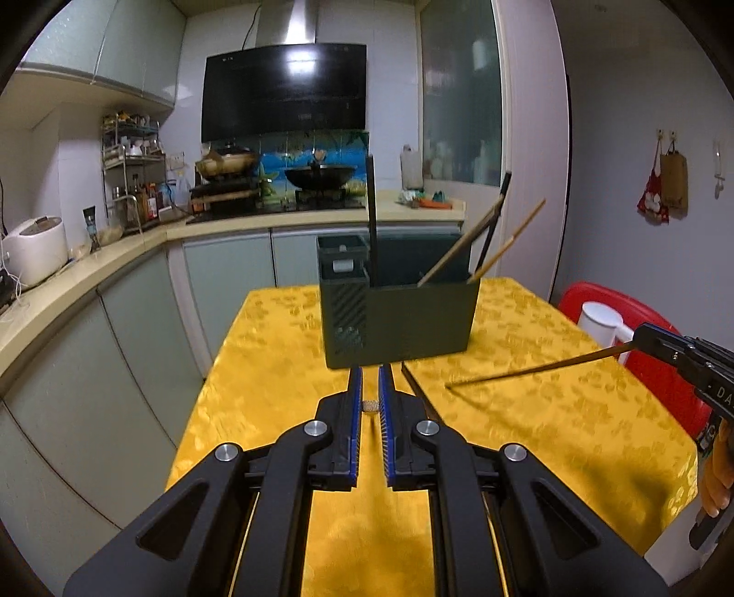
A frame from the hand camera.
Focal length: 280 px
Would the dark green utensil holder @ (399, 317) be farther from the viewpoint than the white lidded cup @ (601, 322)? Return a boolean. False
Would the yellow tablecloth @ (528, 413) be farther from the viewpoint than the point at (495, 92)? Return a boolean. False
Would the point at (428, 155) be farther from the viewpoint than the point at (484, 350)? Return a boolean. True
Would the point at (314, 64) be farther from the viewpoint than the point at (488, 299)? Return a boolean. True
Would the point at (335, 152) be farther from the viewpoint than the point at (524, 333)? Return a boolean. True
